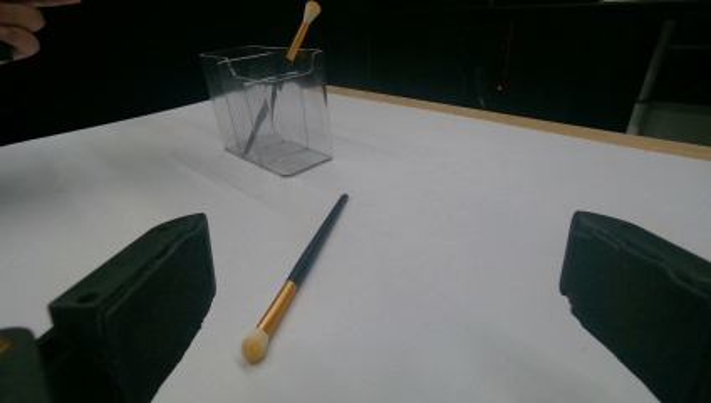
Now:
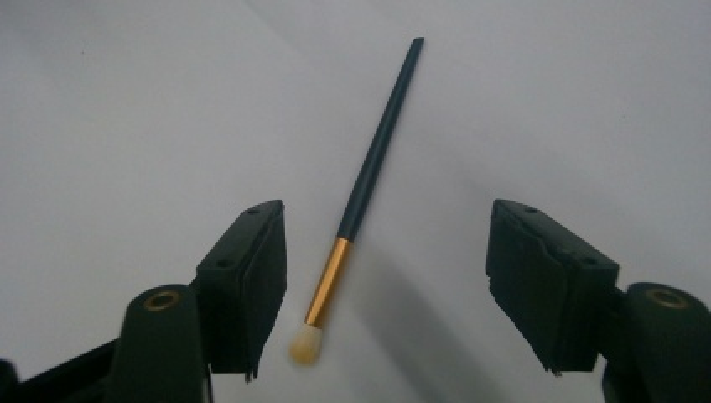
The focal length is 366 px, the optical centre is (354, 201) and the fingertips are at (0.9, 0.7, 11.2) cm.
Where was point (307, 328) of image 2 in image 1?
[259, 331]
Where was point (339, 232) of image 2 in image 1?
[288, 278]
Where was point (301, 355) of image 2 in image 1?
[252, 350]
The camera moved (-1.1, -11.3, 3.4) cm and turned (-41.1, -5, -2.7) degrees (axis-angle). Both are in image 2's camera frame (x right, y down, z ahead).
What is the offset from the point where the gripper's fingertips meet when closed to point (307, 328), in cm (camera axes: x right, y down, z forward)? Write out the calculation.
Match in image 1: (259, 331)
Lens distortion: small
Without the rotation = (259, 331) rotated by (41.1, 5, 2.7) degrees = (293, 53)
Parallax in y = 53 - 328 = -275 px
Pixels from centre = 53 - 201 = -148 px
Depth = (focal length · move down - pixels from centre · move ahead) / parallax = (366 · (-11.3) - (-148) · 3.4) / (-275) = (-4135.8 - (-503.2)) / (-275) = -3632.6 / (-275) = 13.2 cm
Right of the camera = (x - centre x) · depth / focal length = (307 - 354) · 13.2 / 366 = -1.7 cm
Down from the camera = (y - centre y) · depth / focal length = (328 - 201) · 13.2 / 366 = 4.6 cm
From the fingertips = (right, down, depth) - fingertips = (-1.7, 4.6, 13.2) - (0.9, 0.7, 11.2) = (-2.6, 3.9, 2.0) cm
Between the fingers? no
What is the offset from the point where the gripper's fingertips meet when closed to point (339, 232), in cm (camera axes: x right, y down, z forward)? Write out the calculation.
Match in image 1: (288, 278)
Lens distortion: small
Without the rotation = (288, 278) rotated by (41.1, 5, 2.7) degrees = (319, -6)
Parallax in y = -6 - 232 = -238 px
Pixels from centre = -6 - 201 = -207 px
Depth = (focal length · move down - pixels from centre · move ahead) / parallax = (366 · (-11.3) - (-207) · 3.4) / (-238) = (-4135.8 - (-703.8)) / (-238) = -3432 / (-238) = 14.4 cm
Right of the camera = (x - centre x) · depth / focal length = (339 - 354) · 14.4 / 366 = -0.6 cm
Down from the camera = (y - centre y) · depth / focal length = (232 - 201) · 14.4 / 366 = 1.2 cm
From the fingertips = (right, down, depth) - fingertips = (-0.6, 1.2, 14.4) - (0.9, 0.7, 11.2) = (-1.5, 0.5, 3.2) cm
Between the fingers? no
